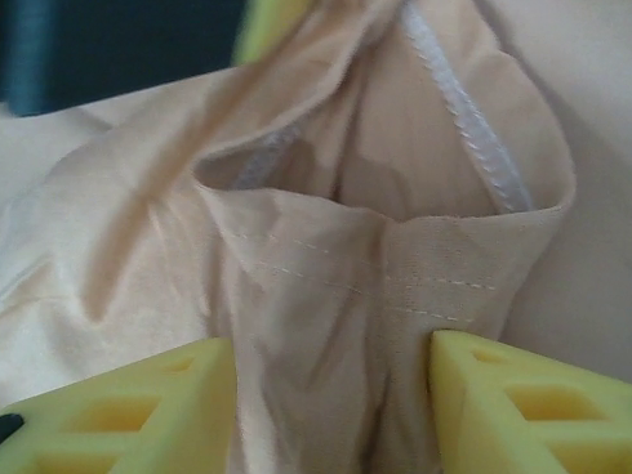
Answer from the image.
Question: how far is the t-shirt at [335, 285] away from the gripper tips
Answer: Roughly 16 mm.

